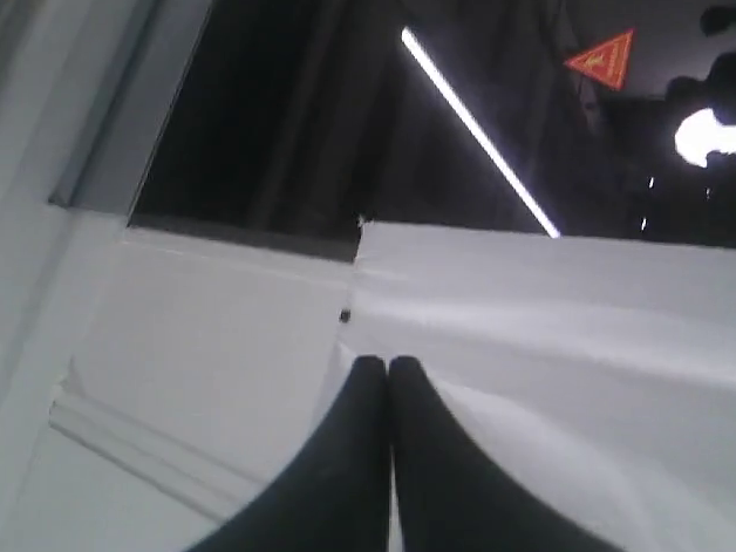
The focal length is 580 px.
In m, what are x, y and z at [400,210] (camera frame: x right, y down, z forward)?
(0.054, -0.109, 0.953)

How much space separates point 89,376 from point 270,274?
0.463 m

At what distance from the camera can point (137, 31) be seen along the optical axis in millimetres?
1320

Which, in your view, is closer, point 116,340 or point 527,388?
point 527,388

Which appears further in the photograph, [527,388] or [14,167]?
[14,167]

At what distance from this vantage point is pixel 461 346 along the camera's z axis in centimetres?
81.6

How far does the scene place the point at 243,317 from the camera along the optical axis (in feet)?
3.407

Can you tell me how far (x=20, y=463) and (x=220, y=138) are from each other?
773mm

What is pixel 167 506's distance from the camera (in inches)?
39.14

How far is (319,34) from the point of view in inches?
46.41

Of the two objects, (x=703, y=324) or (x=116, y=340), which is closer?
(x=703, y=324)

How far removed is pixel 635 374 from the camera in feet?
2.311

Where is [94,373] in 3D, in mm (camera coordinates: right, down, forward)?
(-551, 195, 1184)

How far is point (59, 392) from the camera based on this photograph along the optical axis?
1.222 metres

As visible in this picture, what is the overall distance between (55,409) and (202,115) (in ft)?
2.263

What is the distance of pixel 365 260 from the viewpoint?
3.075ft

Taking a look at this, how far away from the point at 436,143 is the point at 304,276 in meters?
0.319

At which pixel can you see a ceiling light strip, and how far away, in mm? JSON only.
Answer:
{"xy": [476, 129], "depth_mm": 929}
